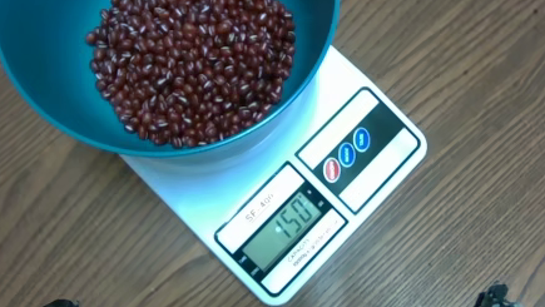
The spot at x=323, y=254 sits 25.4 cm from the camera.
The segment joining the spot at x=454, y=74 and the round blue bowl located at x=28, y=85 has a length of 27.1 cm.
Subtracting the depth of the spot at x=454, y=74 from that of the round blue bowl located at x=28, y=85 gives -10.6 cm.
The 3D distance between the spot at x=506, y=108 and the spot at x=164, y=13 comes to 24.3 cm.
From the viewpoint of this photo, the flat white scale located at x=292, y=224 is 25.6 cm away.
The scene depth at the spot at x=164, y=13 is 24.9 cm.
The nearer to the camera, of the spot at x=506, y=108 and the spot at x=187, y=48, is the spot at x=187, y=48.
